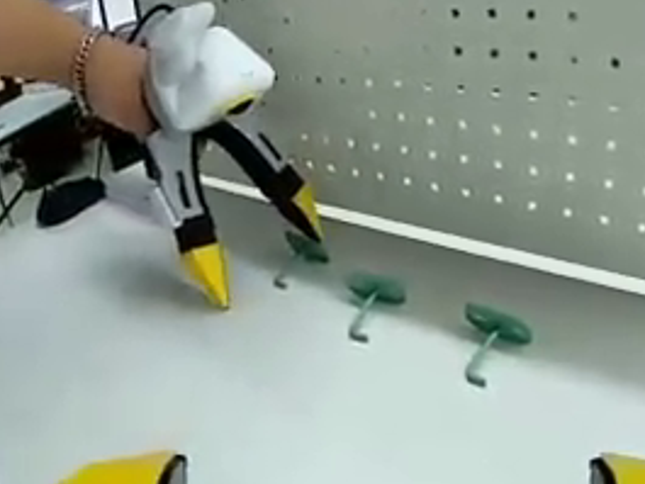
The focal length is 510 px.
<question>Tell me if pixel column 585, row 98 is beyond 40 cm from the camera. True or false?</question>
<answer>false</answer>
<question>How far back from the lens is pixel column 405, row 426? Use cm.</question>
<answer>It's 25.3 cm away.</answer>
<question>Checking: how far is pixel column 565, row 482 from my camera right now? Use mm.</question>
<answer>Maybe 201 mm.</answer>
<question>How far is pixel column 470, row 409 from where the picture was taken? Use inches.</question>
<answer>Maybe 10.0 in.</answer>
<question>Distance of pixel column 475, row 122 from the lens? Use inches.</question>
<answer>Estimated at 12.9 in.</answer>
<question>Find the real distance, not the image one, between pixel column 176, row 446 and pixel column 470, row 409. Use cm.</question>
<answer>Estimated: 16.2 cm.</answer>
